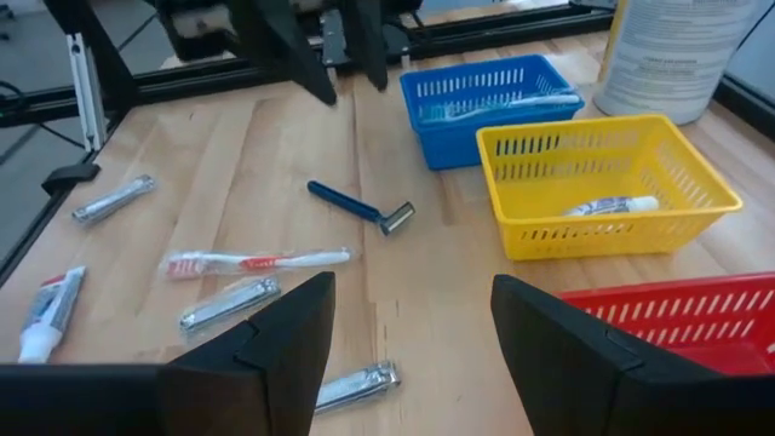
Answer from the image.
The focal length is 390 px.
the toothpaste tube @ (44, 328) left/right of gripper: left
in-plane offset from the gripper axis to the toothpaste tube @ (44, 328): left 26.8 centimeters; down 12.4 centimeters
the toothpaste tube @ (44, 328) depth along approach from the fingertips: 15.1 centimeters
